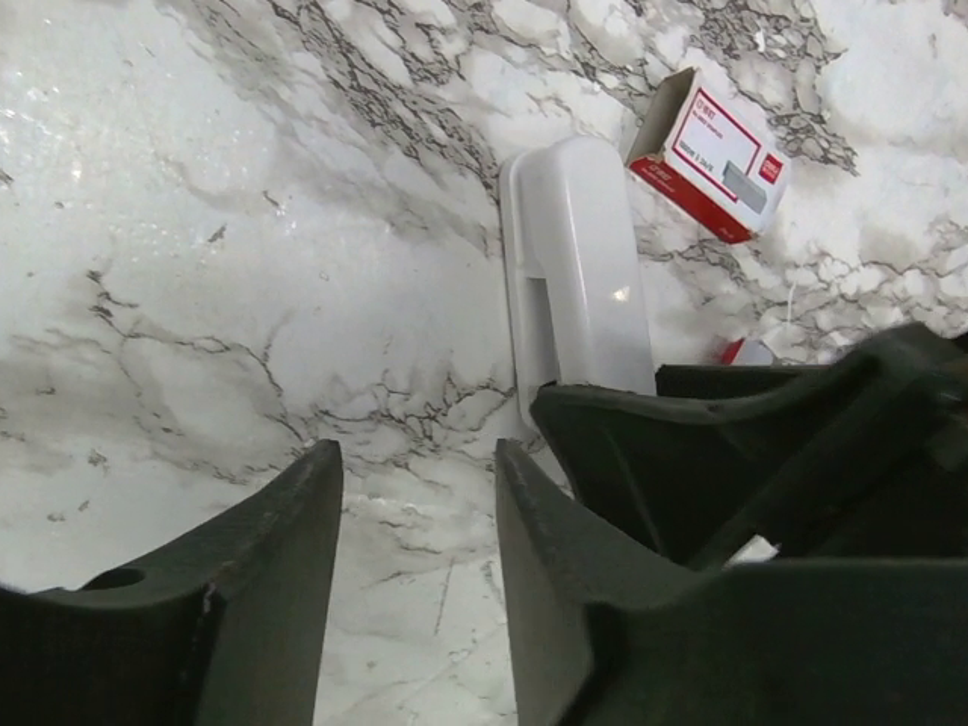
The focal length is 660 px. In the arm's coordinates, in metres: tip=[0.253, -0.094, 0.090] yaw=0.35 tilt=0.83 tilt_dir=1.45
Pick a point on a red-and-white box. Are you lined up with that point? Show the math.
Red-and-white box: pixel (704, 158)
Spot straight below the gripper: (319, 396)
Error right in the picture ≈ 0.150 m
Error up in the picture ≈ 0.085 m
Picture right, in the arm's axes = (cos(yaw), sin(yaw)) = (cos(0.35), sin(0.35)) = (0.939, 0.343)
Picture up, in the arm's axes = (-sin(yaw), cos(yaw)) = (-0.343, 0.939)
Move = error right × picture right + error up × picture up = 0.150 × (0.939, 0.343) + 0.085 × (-0.343, 0.939) = (0.112, 0.131) m
Target = tip + move = (0.253, -0.094) + (0.112, 0.131) = (0.365, 0.037) m
Distance to move = √(0.112² + 0.131²) = 0.172 m
Lined up (within 0.02 m)? 0.172 ≥ 0.02, so no
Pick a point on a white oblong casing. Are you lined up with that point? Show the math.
White oblong casing: pixel (573, 286)
Spot straight below the gripper: (319, 396)
Error right in the picture ≈ 0.071 m
Error up in the picture ≈ 0.036 m
Picture right, in the arm's axes = (cos(yaw), sin(yaw)) = (cos(0.35), sin(0.35)) = (0.939, 0.343)
Picture up, in the arm's axes = (-sin(yaw), cos(yaw)) = (-0.343, 0.939)
Move = error right × picture right + error up × picture up = 0.071 × (0.939, 0.343) + 0.036 × (-0.343, 0.939) = (0.054, 0.058) m
Target = tip + move = (0.253, -0.094) + (0.054, 0.058) = (0.307, -0.036) m
Distance to move = √(0.054² + 0.058²) = 0.079 m
Lined up (within 0.02 m)? 0.079 ≥ 0.02, so no
